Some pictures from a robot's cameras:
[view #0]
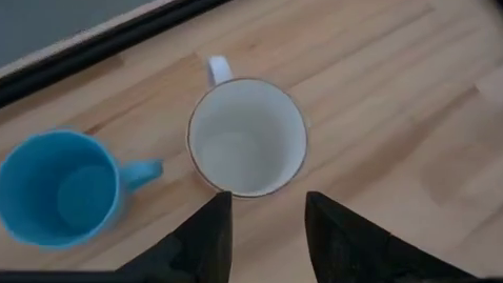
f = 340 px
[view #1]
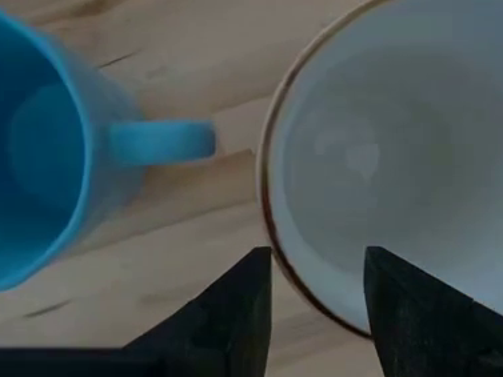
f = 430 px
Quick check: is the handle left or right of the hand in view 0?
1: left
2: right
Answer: 1
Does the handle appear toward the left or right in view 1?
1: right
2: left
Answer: 2
